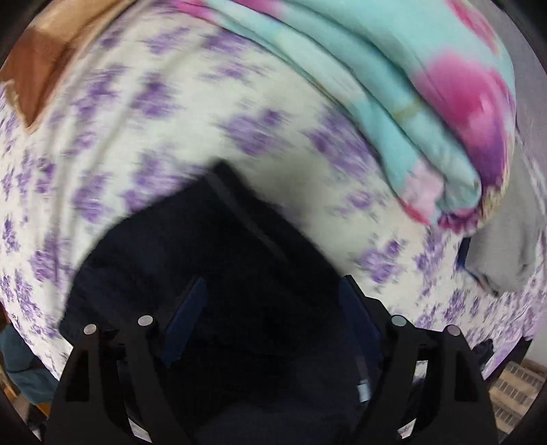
Prompt: Depth reading at pixel (338, 100)?
Response: about 0.136 m

Prompt: Estimate the distance between the camera and pixel (319, 138).
Response: about 0.148 m

Prompt: Pixel (366, 334) is how far from the camera?
Response: about 0.073 m

Prompt: Between pixel (392, 300) and pixel (391, 83), which is further from where the shot was taken?
Response: pixel (392, 300)

Prompt: At what distance from the camera does pixel (451, 197) appear?
Response: about 0.122 m

Prompt: Report the depth value at pixel (253, 173).
Response: about 0.143 m

Prompt: How far does pixel (338, 100) sit from pixel (253, 173)?
Response: about 0.089 m

